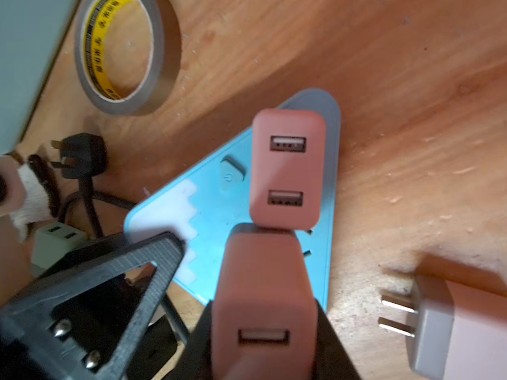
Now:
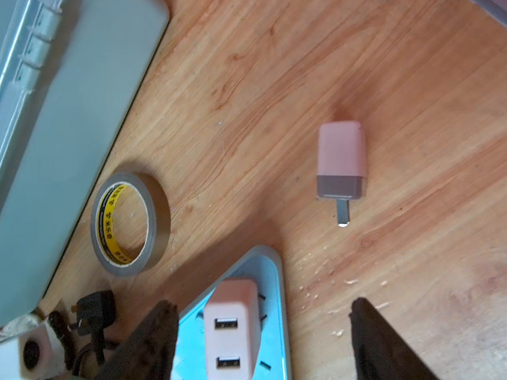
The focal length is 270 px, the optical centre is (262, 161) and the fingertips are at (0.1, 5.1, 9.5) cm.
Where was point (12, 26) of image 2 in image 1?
out of view
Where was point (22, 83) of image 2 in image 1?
out of view
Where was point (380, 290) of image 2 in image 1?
[468, 151]
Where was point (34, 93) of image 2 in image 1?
out of view
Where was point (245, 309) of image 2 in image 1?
[319, 128]
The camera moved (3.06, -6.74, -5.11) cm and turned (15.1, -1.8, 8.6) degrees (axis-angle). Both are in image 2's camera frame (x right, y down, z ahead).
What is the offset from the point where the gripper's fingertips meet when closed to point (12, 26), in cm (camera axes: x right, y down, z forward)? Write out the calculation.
In image 1: out of view, so can't triangulate
Estimated depth ≈ 18.4 cm
Right of the camera ≈ -17.1 cm
Down from the camera ≈ -8.6 cm
From the fingertips = (right, down, depth) - fingertips = (-17.1, -8.6, 18.4) - (0.1, 5.1, 9.5) = (-17.2, -13.7, 8.9) cm
Would closing now pinch that exact spot? no
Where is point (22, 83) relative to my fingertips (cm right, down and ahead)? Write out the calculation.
In image 1: out of view, so can't triangulate
Estimated depth ≈ 19.2 cm
Right of the camera ≈ -17.1 cm
Down from the camera ≈ -5.2 cm
From the fingertips = (right, down, depth) - fingertips = (-17.1, -5.2, 19.2) - (0.1, 5.1, 9.5) = (-17.2, -10.3, 9.7) cm
Would closing now pinch that exact spot? no
